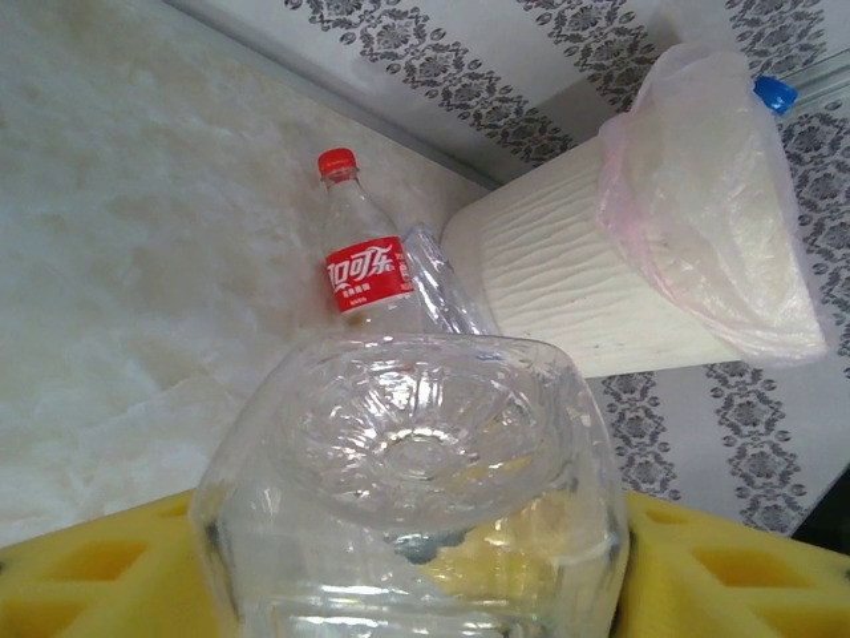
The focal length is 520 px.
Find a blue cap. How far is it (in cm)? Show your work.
Pixel: (777, 96)
Edges: (757, 78), (790, 106)
Size in the image = sqrt((790 - 757)**2 + (106 - 78)**2) = 43 px
True size ~ 3.1 cm
Distance = focal length * true size / size in the image = 520 * 3.1 / 43 = 37.5 cm
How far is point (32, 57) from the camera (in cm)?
29.5
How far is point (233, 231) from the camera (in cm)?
37.0
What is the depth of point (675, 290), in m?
0.402
